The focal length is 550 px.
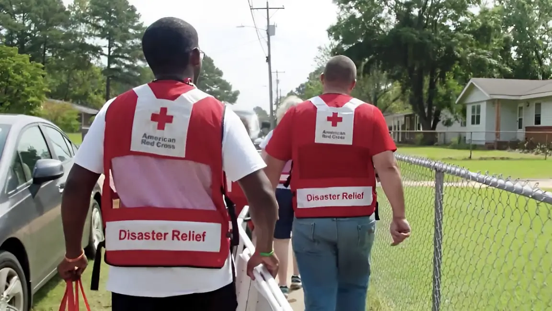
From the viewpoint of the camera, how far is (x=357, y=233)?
324 centimetres

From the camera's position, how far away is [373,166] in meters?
3.36

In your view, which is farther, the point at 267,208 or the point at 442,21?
the point at 442,21

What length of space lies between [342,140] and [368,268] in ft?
2.67

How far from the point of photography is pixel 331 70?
342 centimetres

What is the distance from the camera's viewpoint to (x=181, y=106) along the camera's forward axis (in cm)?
212

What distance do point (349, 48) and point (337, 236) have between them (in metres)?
44.5

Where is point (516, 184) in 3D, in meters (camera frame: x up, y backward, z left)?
(-0.13, -2.53, -1.12)

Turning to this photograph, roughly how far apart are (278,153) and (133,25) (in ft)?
204

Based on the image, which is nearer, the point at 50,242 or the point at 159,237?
the point at 159,237

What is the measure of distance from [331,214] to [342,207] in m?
0.08

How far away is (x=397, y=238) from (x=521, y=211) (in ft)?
23.9

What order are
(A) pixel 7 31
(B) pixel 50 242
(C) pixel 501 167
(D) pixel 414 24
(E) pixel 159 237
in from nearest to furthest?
(E) pixel 159 237 < (B) pixel 50 242 < (C) pixel 501 167 < (D) pixel 414 24 < (A) pixel 7 31

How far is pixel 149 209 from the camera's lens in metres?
2.12

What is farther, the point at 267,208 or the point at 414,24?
the point at 414,24

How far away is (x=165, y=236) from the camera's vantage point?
2.12 meters

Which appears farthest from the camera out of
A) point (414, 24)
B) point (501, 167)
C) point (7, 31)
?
point (7, 31)

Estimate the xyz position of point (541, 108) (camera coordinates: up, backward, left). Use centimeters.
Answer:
(295, -3444, -1677)

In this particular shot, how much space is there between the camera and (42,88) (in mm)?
38781

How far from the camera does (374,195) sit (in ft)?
11.1

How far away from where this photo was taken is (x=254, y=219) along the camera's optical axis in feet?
7.28

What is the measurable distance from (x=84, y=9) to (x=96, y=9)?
897cm

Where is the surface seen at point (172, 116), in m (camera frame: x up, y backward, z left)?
(0.15, -2.11, 0.40)
